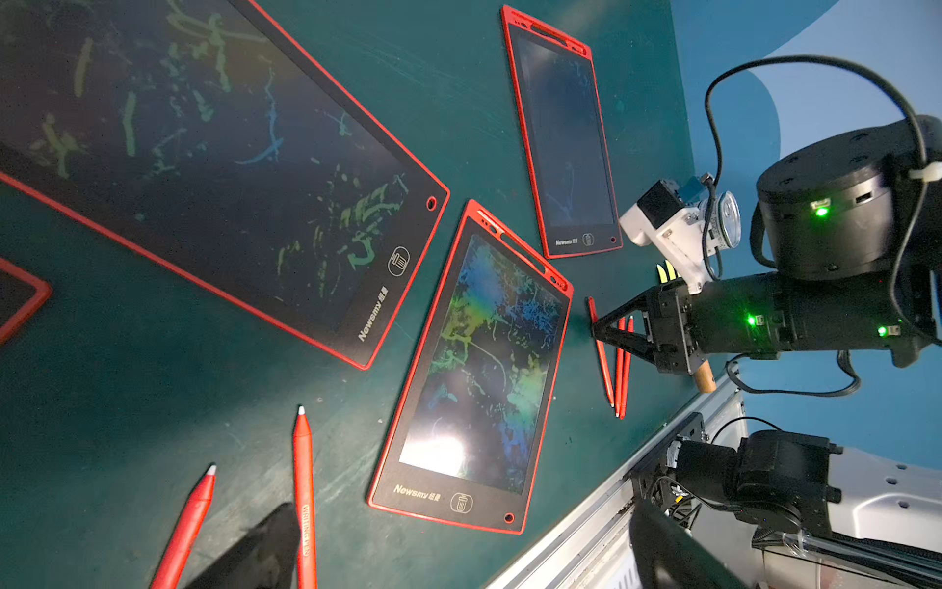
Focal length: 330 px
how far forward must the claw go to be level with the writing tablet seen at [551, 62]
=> 34.9 cm
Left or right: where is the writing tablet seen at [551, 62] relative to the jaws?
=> right
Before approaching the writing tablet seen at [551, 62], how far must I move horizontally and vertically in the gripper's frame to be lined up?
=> 8.8 cm to the right, 15.4 cm up
